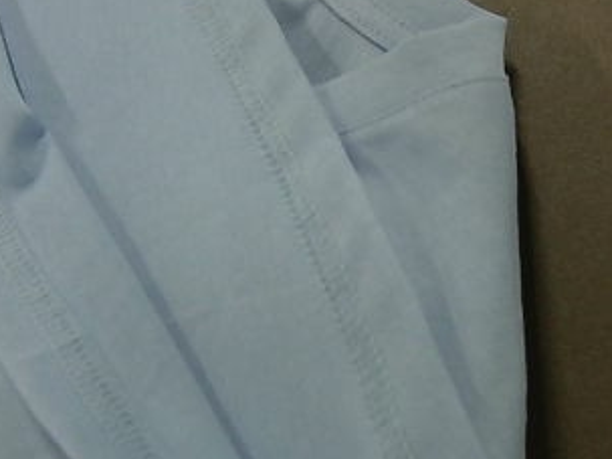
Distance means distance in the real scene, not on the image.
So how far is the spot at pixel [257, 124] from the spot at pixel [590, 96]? 86 mm
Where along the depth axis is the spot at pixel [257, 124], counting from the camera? 246 mm
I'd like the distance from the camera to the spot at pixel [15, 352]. 250 mm
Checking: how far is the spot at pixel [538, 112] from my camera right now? 229 mm
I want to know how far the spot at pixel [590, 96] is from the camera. 225 mm
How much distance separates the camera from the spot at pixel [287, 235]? 232 mm
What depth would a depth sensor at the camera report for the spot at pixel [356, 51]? 250 mm
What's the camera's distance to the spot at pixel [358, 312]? 216 mm
